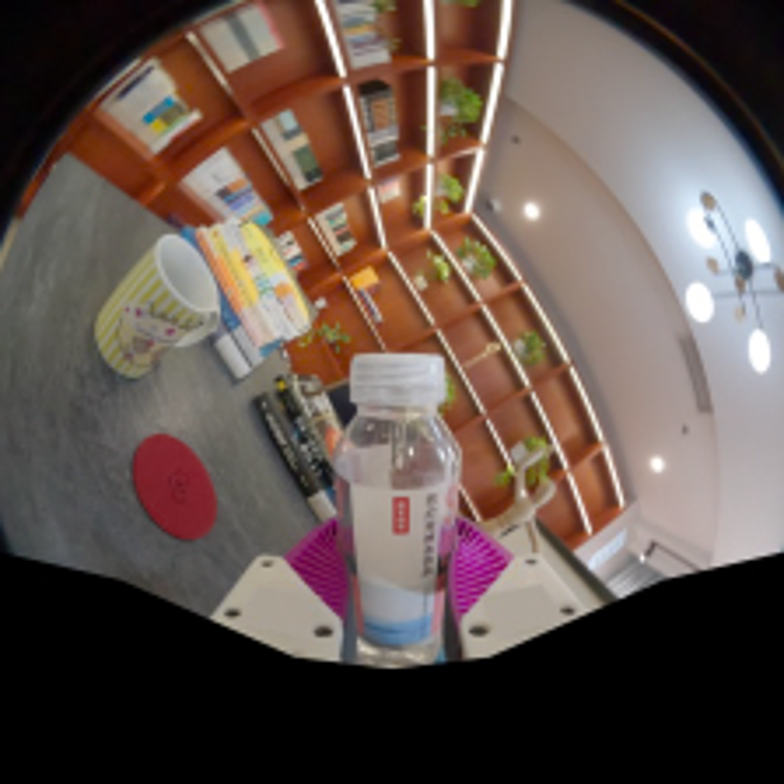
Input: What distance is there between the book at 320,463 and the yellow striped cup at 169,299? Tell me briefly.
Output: My estimate is 31.0 cm.
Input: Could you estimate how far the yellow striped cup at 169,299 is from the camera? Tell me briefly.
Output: That's 14.9 cm.
